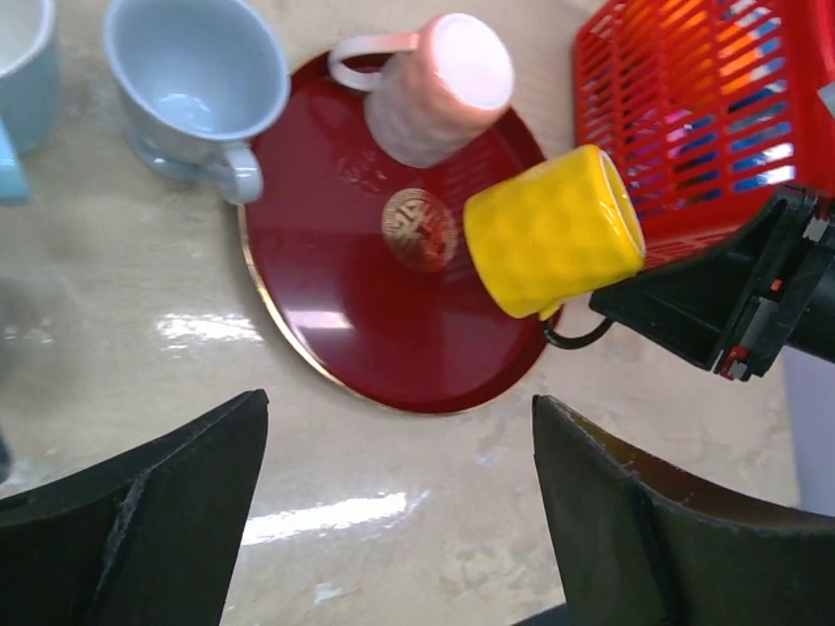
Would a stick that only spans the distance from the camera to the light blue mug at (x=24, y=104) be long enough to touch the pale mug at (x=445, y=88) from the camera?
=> No
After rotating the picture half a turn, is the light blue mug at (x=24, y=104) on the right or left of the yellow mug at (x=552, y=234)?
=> Right
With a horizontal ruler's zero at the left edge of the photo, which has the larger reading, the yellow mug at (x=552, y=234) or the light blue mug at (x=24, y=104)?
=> The yellow mug
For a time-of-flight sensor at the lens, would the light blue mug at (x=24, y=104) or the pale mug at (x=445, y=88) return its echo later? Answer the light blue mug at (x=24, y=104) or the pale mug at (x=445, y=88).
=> The pale mug
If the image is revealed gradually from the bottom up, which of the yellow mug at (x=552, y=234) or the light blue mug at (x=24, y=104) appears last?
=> The light blue mug
